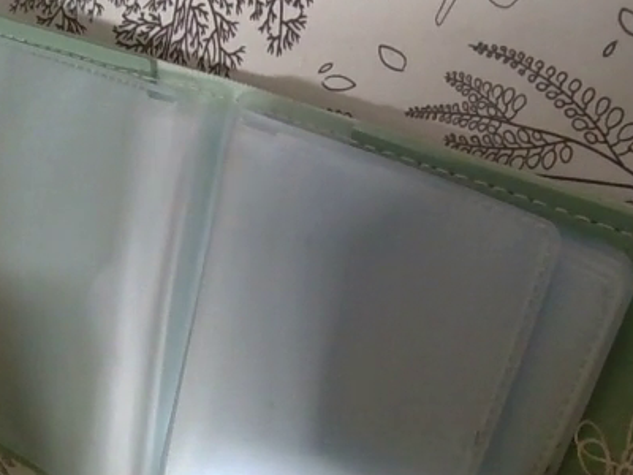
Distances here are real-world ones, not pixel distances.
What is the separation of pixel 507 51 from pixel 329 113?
0.030 meters

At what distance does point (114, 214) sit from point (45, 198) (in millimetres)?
22

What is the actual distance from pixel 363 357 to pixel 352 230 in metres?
0.021

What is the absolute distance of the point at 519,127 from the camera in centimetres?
8.9

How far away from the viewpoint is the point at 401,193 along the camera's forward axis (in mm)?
95

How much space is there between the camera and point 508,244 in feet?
0.284

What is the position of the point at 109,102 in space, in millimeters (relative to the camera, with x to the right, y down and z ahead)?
(-41, -27, 126)

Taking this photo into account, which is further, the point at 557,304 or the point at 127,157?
the point at 127,157

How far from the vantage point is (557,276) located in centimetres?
8.4

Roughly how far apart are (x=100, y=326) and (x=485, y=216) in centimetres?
8.9

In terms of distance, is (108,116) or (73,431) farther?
(73,431)

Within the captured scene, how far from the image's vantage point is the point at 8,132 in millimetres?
143

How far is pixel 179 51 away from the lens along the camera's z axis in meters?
0.121

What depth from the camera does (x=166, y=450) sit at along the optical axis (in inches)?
5.13

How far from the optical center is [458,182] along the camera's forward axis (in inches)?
3.66

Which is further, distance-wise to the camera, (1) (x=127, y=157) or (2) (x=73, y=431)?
(2) (x=73, y=431)

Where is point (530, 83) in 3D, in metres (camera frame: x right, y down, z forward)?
(0.031, -0.022, 0.088)

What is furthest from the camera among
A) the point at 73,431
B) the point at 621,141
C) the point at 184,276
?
the point at 73,431

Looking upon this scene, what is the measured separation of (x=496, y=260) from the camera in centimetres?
8.8

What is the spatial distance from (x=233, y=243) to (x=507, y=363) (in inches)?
2.07

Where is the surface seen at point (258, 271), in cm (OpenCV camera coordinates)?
(-1.0, 0.6, 11.0)

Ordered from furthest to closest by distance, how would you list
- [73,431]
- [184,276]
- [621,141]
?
[73,431], [184,276], [621,141]

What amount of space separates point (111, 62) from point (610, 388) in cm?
10.7
